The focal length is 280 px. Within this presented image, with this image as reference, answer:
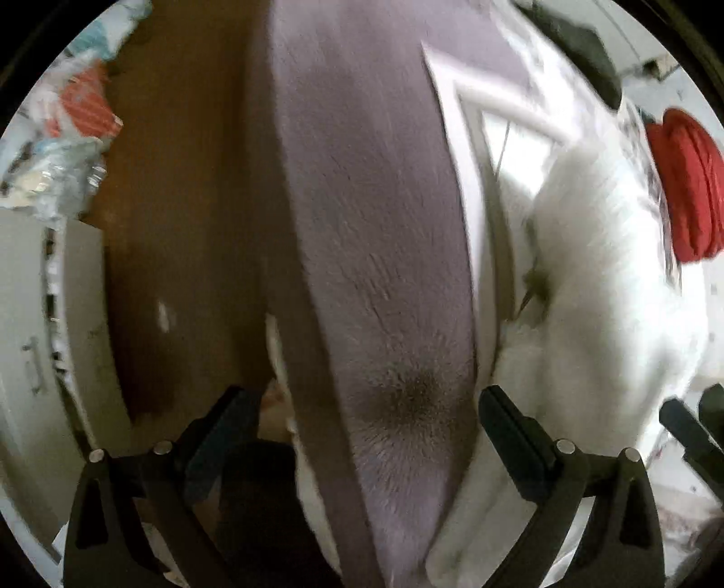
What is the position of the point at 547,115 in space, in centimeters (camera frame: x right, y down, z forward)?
(20.6, -22.1, 20.0)

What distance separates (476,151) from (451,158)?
28mm

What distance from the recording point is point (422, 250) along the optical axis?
13.8cm

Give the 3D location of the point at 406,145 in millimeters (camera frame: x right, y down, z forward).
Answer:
(22, -92, 134)

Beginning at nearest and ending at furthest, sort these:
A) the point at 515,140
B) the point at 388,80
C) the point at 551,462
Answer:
the point at 551,462
the point at 388,80
the point at 515,140

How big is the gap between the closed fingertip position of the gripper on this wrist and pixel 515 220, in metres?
0.148

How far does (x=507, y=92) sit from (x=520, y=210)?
5.26 inches

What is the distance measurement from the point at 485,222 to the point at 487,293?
4.5cm

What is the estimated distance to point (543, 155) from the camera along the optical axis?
18.6 cm

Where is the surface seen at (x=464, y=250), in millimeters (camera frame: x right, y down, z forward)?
(57, -34, 149)

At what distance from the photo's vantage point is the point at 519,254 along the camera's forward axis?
0.553 feet

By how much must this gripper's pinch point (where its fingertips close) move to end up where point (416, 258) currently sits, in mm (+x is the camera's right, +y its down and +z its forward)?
(26, -61, 7)

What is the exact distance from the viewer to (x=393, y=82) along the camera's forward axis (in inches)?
5.12

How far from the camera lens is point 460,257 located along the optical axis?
14.8 cm

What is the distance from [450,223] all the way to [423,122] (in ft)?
0.224

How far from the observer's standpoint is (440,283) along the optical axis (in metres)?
0.143

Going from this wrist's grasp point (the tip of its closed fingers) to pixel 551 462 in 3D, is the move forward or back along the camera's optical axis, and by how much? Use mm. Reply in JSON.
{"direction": "back", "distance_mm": 75}

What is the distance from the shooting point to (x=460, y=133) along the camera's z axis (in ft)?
0.487

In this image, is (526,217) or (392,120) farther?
(526,217)

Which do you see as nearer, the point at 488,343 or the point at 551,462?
the point at 551,462

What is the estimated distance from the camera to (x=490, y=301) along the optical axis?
0.158m

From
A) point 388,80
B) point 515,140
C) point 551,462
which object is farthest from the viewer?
point 515,140

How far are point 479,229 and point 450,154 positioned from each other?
0.051m

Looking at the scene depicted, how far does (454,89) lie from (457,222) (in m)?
0.115

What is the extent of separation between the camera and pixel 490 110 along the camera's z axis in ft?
0.528
